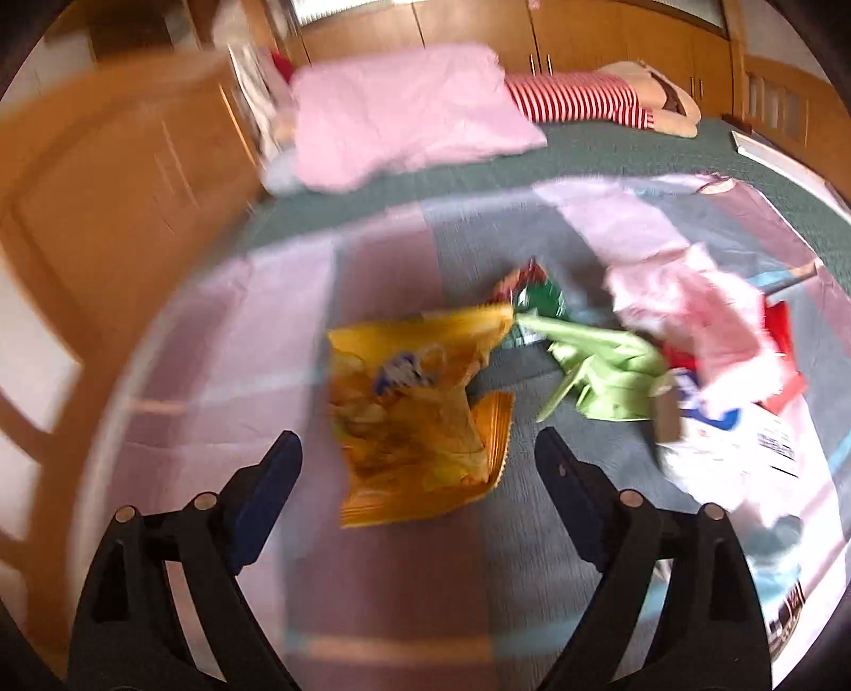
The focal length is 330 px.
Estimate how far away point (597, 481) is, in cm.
7.6
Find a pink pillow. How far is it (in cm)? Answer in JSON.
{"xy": [439, 104], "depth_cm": 49.2}
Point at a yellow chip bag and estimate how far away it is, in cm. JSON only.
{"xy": [420, 454], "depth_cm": 16.9}
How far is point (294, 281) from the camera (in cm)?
35.6
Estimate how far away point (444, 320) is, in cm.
18.9
